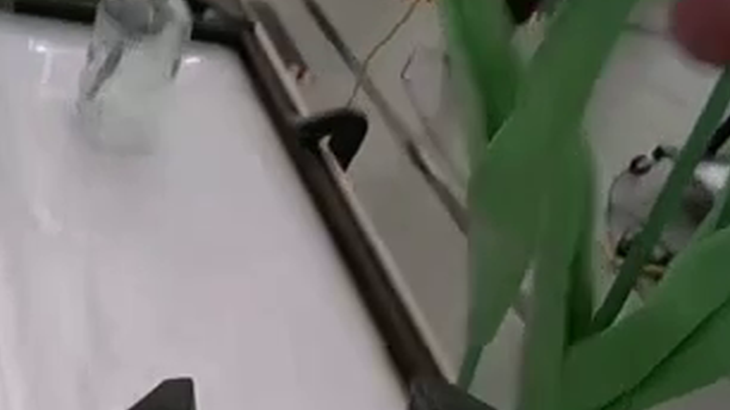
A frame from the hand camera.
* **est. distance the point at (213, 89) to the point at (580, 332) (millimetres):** 519
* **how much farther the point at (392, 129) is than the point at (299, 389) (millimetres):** 2178
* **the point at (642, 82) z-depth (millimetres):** 4013
